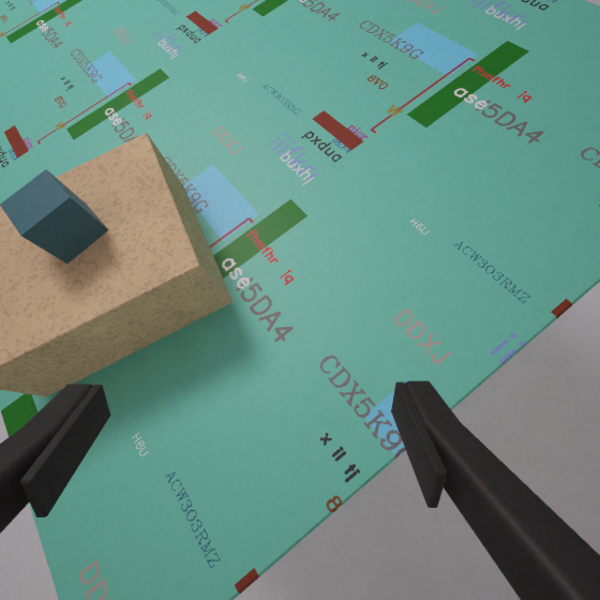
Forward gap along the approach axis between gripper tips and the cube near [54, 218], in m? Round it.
About 0.18 m.
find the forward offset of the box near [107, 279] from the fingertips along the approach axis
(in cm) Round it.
About 17 cm.
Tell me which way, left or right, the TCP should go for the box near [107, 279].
Left.
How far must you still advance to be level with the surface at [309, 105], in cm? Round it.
About 38 cm.
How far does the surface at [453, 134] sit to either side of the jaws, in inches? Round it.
7 in to the right.
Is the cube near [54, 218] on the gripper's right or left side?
Left.
